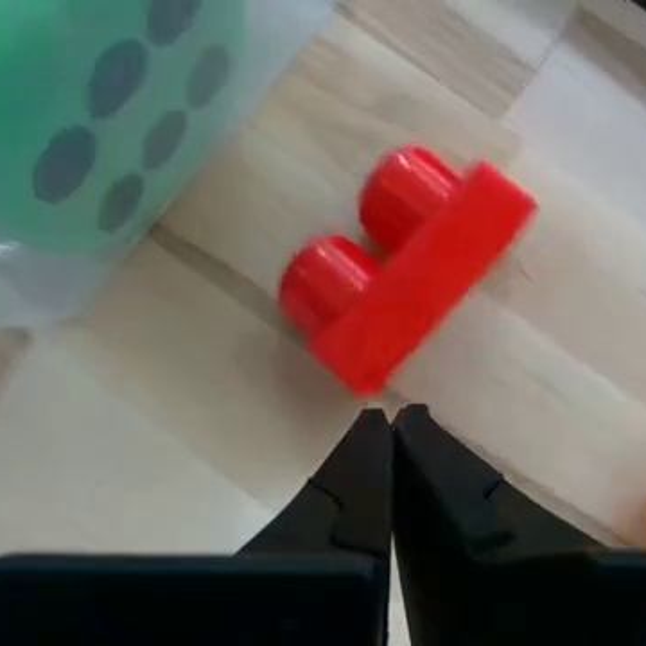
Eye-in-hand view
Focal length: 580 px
- Depth to the red two-stud block, please. Tell me briefly.
- Roughly 14.1cm.
- Give the true size of the red two-stud block along its longest axis. Tell me briefly.
- Looks like 6.1cm.
